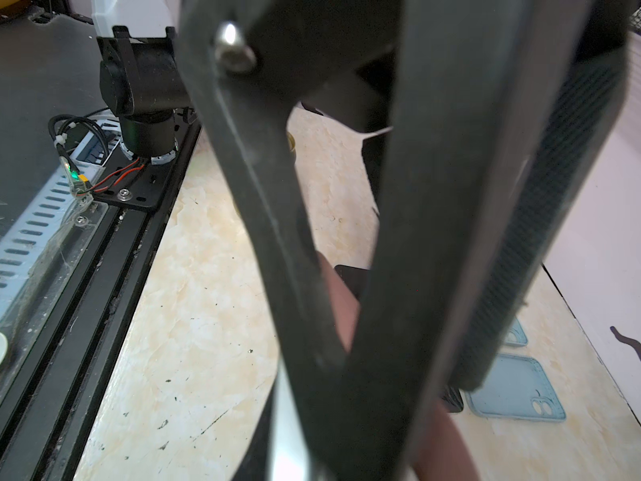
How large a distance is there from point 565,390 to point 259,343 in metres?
0.450

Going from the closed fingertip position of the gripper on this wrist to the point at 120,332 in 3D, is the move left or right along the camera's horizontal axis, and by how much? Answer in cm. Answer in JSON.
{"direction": "left", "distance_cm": 18.3}

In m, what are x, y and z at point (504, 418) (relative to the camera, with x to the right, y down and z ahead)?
(0.224, 0.204, 0.355)

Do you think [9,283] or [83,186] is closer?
[9,283]

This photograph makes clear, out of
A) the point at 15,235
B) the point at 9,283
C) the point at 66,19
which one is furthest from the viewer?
the point at 66,19

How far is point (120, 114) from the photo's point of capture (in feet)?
0.880

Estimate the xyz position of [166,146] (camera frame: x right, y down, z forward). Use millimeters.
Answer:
(-198, -114, 330)

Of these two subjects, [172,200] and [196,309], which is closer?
[196,309]

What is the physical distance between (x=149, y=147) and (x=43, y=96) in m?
0.194

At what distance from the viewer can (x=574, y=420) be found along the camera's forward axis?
0.397 meters

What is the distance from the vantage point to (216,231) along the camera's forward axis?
0.341m

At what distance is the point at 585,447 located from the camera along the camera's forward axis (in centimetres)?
37.9

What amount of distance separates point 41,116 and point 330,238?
420mm

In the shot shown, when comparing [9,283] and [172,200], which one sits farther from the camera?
[172,200]

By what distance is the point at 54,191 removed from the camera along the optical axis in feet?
0.932

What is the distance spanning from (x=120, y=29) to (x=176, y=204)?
0.177m

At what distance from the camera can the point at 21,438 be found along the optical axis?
18.9cm

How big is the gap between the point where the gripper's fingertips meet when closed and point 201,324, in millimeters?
218

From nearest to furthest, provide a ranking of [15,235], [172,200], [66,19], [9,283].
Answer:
[9,283] → [15,235] → [172,200] → [66,19]

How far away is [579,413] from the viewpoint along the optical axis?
1.336 ft

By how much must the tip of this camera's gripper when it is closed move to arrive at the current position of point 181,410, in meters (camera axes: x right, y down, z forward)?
(-0.115, 0.092, 0.138)

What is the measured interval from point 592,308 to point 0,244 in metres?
0.877

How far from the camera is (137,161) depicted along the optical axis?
13.13 inches

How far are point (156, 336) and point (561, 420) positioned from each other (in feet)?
1.669

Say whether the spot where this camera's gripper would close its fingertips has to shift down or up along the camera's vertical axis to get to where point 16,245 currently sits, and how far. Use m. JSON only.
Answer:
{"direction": "up", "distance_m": 0.041}

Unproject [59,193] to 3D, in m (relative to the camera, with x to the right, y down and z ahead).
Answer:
(-0.296, -0.049, 0.285)

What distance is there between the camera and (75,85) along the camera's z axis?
0.378 meters
